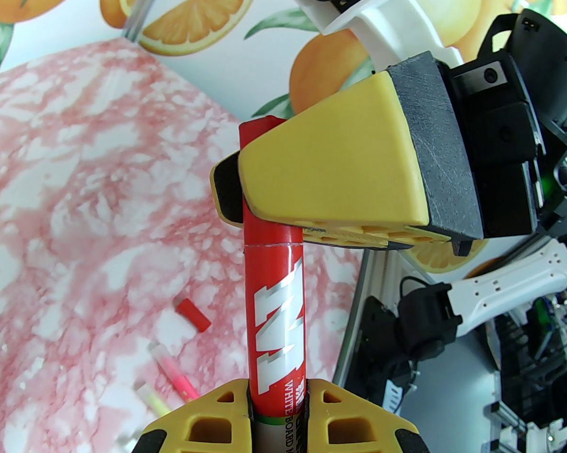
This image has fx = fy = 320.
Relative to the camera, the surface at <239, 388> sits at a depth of 80mm.
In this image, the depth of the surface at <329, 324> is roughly 435mm.
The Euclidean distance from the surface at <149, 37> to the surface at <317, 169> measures 753mm.
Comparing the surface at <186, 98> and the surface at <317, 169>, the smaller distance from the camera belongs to the surface at <317, 169>.
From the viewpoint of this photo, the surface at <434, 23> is 430mm away.
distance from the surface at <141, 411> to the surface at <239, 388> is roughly 224mm
